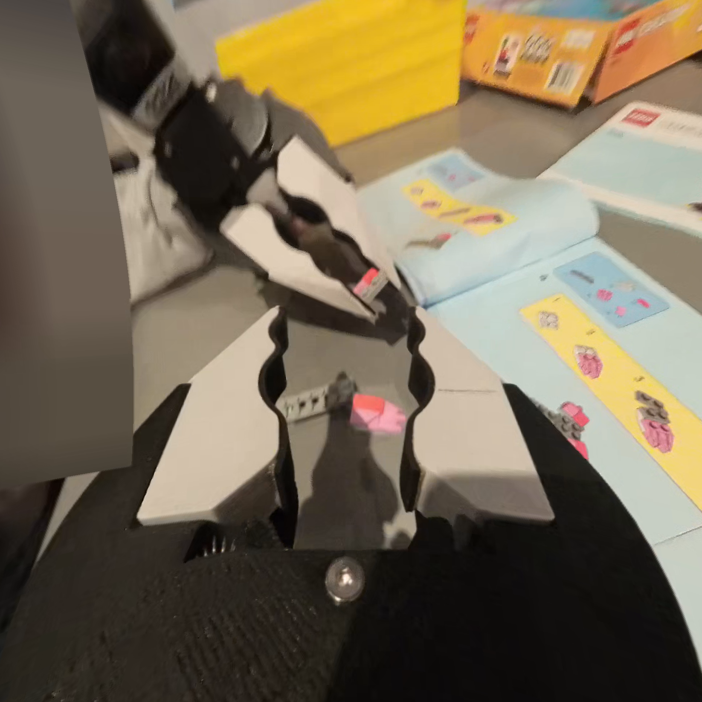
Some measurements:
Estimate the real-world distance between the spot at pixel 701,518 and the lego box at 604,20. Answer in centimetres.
37.4
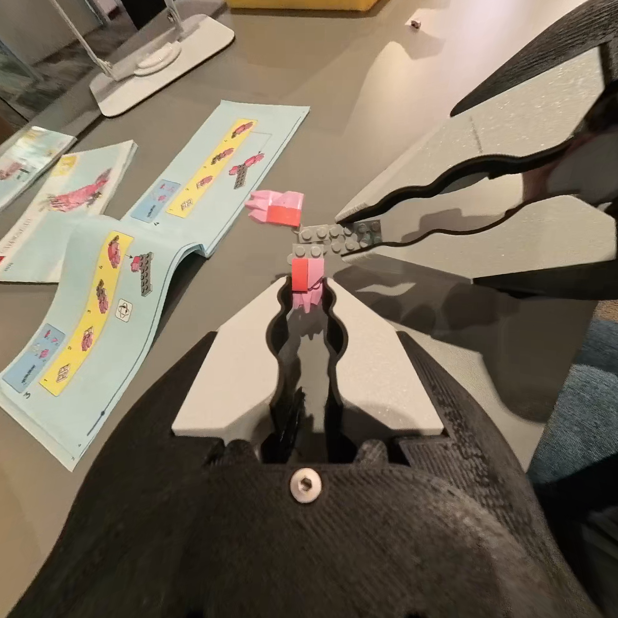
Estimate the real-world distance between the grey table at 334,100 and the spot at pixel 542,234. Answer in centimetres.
26.8
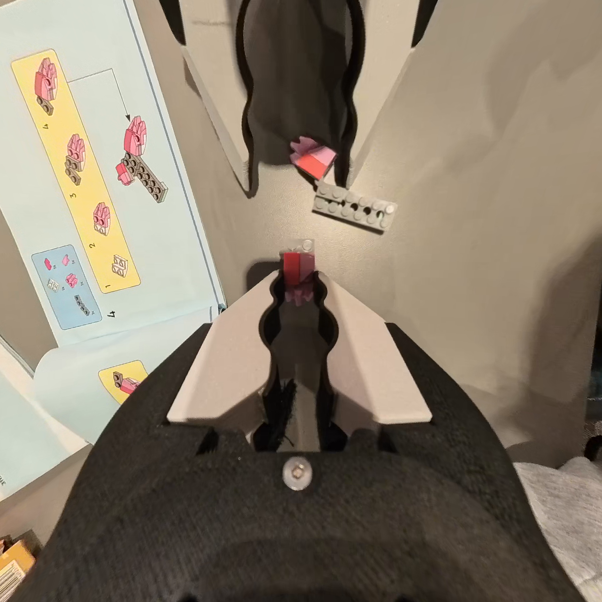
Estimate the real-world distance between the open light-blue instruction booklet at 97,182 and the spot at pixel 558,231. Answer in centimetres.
29.5
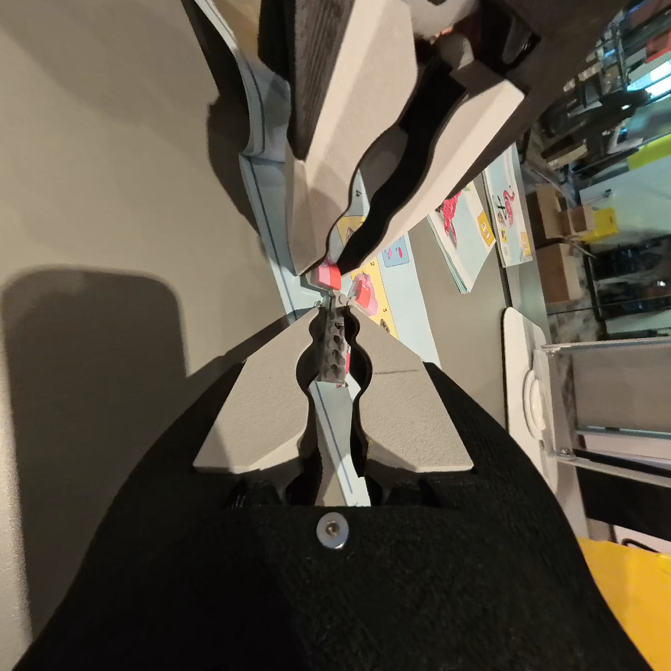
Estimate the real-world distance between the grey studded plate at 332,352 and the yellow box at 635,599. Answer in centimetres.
35.8
